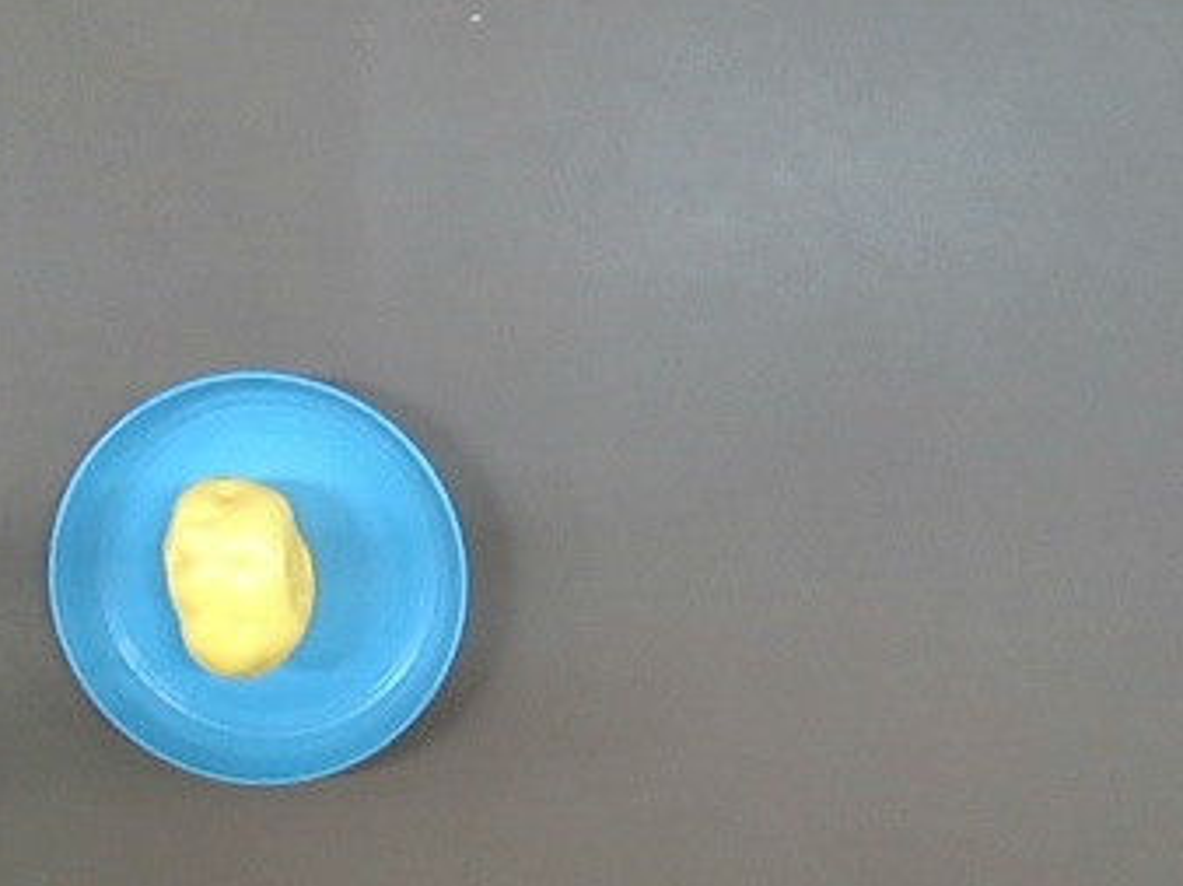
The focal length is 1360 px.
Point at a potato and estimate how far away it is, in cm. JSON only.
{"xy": [239, 576], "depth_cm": 60.6}
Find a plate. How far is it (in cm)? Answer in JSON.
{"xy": [120, 660], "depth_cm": 65.7}
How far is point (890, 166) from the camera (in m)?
0.641
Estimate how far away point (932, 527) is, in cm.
66.0
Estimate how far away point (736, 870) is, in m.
0.678
